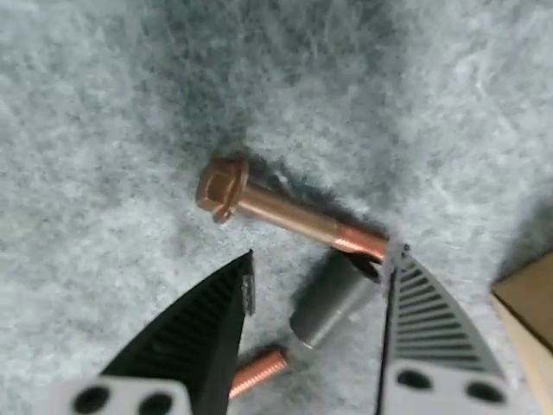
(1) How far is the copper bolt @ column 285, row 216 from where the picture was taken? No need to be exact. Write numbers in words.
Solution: Twelve centimetres
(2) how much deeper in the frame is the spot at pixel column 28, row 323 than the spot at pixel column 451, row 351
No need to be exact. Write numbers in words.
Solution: Five centimetres
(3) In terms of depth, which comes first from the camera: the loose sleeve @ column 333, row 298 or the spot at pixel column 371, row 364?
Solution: The loose sleeve @ column 333, row 298
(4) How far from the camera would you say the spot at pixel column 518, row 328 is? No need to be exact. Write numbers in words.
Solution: Fifteen centimetres
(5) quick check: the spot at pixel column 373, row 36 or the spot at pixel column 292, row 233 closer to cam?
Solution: The spot at pixel column 373, row 36
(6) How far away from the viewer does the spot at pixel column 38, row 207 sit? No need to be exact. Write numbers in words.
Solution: Twelve centimetres
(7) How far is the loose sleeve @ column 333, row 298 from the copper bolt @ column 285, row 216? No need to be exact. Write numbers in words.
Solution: Four centimetres
